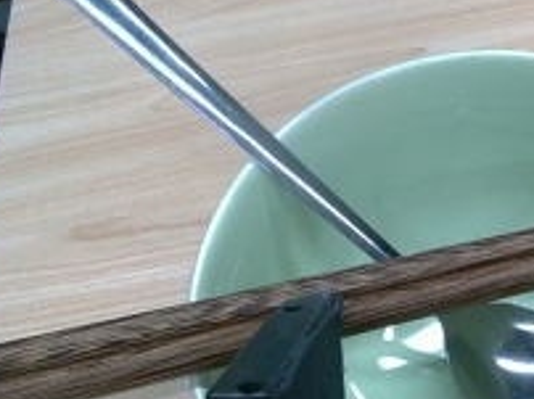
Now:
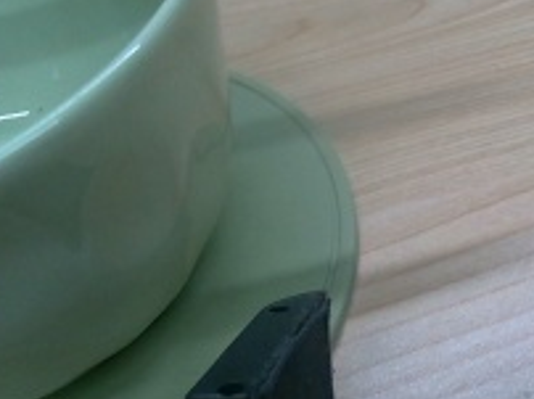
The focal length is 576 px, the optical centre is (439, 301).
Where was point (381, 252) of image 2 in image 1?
out of view
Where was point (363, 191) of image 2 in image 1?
out of view
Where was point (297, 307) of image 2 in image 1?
on the gripper
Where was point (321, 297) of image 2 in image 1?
on the gripper
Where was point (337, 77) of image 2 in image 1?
out of view
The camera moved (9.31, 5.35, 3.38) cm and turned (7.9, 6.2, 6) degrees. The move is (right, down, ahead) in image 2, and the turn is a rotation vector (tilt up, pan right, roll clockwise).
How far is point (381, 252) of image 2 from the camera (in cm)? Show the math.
Same point in image 1: out of view, so can't triangulate
Depth ~ 14.4 cm
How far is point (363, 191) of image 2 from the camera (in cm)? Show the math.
Same point in image 1: out of view, so can't triangulate
Depth ~ 15.5 cm
